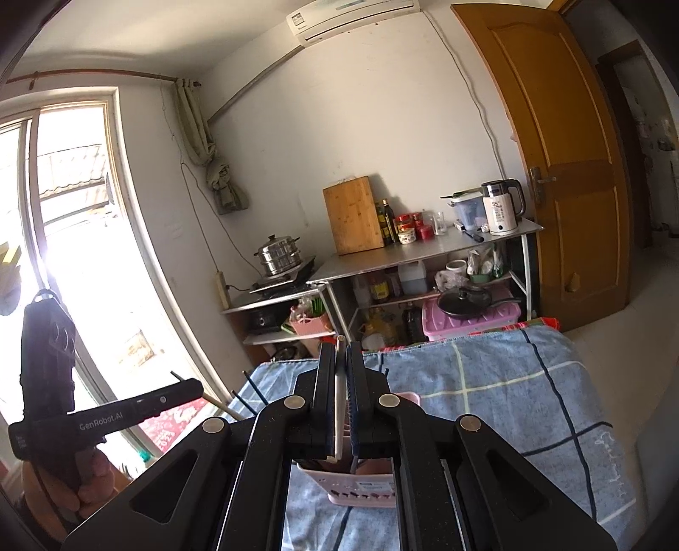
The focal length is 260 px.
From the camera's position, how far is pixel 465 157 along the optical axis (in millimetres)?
1273

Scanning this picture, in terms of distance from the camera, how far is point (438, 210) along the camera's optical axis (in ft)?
4.74

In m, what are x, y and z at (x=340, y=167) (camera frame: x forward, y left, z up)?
(1.517, -0.014, 0.731)

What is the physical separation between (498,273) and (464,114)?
0.97 meters

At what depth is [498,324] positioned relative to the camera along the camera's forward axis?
3.627ft

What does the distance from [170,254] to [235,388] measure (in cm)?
94.3

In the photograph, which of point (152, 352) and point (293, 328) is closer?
point (293, 328)

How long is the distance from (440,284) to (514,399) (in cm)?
118.3

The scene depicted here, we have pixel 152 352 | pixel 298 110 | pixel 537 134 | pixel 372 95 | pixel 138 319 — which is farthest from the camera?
pixel 152 352

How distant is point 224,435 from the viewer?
0.208 feet

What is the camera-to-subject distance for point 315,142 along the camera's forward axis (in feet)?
4.89

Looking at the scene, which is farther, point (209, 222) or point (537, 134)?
point (209, 222)

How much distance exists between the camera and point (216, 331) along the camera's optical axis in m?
1.49

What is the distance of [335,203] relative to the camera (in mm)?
1577

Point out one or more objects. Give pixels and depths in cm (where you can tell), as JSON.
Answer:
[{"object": "window", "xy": [63, 211]}, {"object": "white chopstick", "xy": [339, 407]}, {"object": "holder", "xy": [361, 493], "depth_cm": 25.3}]

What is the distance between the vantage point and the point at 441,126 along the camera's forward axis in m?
1.24

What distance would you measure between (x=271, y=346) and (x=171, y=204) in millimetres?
1182

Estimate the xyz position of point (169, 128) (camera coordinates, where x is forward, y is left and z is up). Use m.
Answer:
(1.228, 1.114, 1.038)
